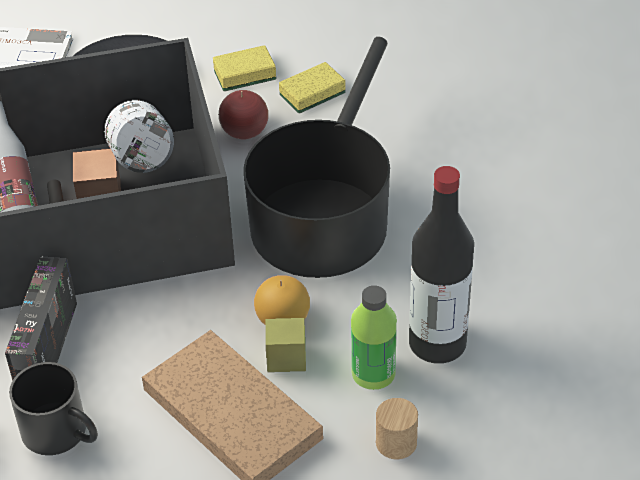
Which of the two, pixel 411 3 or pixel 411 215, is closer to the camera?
pixel 411 215

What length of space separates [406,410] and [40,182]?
69.9cm

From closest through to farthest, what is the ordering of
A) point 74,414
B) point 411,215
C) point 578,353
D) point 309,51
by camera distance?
point 74,414 < point 578,353 < point 411,215 < point 309,51

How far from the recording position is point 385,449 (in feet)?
5.84

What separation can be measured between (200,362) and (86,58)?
1.639 ft

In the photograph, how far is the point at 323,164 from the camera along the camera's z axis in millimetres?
2109

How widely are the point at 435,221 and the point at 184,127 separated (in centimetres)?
60.0

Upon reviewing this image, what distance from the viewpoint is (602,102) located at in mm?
2242

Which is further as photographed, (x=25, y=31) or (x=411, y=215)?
(x=25, y=31)

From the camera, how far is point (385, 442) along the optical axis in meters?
1.77

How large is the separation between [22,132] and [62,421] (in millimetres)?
549

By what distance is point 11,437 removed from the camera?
1824mm

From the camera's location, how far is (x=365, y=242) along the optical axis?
6.511 feet

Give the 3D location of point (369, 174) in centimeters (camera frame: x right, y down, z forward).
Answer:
(7.0, -9.3, 207.7)

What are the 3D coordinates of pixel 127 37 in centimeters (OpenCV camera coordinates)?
(-31.1, -32.7, 235.5)

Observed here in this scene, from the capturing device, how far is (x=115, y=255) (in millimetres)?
1953

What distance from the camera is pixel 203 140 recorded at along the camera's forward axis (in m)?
2.08

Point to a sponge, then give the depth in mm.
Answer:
(312, 87), 2241 mm

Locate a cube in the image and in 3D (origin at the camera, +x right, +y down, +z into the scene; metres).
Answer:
(95, 173), at (-0.317, -0.094, 2.063)
